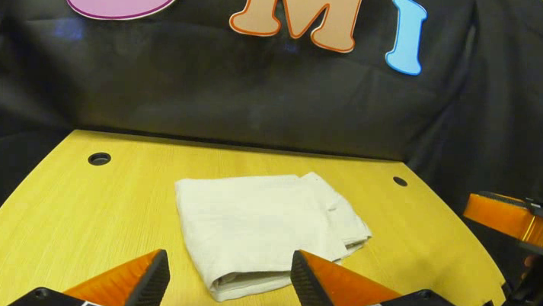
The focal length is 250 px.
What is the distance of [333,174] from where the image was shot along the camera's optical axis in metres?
0.645

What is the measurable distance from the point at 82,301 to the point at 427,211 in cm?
76.1

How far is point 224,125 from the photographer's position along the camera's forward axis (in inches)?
22.26

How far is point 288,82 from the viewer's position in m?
0.536

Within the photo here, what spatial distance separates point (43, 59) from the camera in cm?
31.4

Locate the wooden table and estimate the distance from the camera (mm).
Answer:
[105, 217], 327 mm

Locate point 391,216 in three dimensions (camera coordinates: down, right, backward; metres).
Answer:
(0.174, 0.304, -0.536)

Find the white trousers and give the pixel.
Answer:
(261, 228)

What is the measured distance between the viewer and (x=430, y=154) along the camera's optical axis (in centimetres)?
77.8

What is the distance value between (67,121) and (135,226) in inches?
15.14

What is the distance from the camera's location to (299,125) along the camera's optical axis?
24.14 inches

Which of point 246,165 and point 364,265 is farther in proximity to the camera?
point 246,165

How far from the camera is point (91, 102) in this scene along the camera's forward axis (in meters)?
0.437

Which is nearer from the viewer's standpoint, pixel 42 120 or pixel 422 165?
pixel 42 120

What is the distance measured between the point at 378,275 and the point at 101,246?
1.535 feet

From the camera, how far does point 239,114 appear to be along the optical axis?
55.7 cm

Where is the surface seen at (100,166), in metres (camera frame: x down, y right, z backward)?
(0.034, -0.366, -0.430)

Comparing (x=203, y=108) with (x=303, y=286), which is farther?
(x=203, y=108)

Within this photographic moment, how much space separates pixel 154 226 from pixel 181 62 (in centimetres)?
36.3
